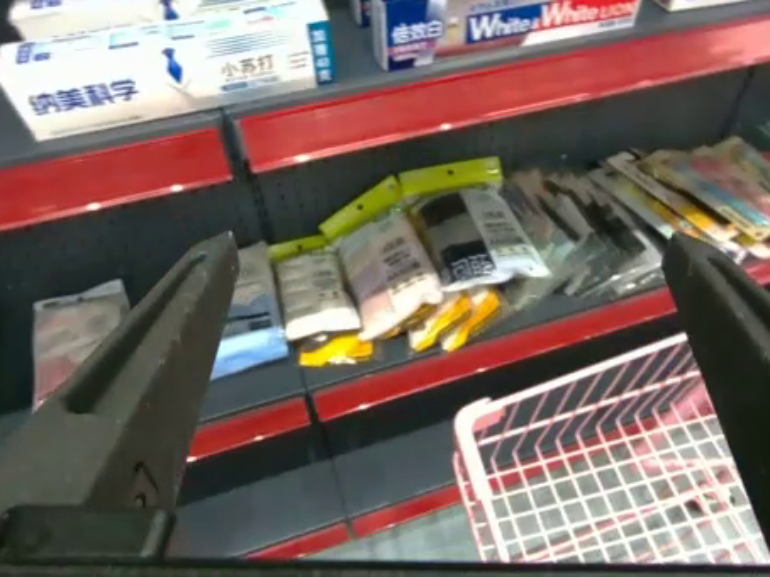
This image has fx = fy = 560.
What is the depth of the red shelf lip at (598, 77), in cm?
45.0
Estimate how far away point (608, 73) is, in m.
0.462
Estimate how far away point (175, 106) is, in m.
0.396
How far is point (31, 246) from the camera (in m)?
0.761
